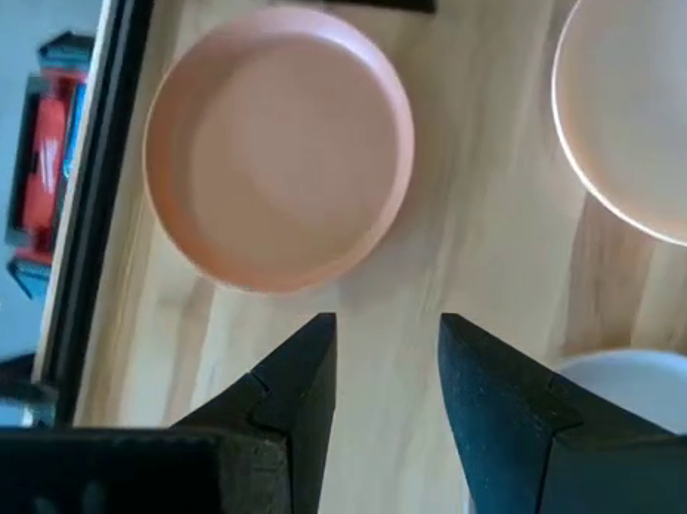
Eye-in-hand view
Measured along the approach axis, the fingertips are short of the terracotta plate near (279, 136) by 0.238m.
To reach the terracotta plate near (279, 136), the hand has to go left.
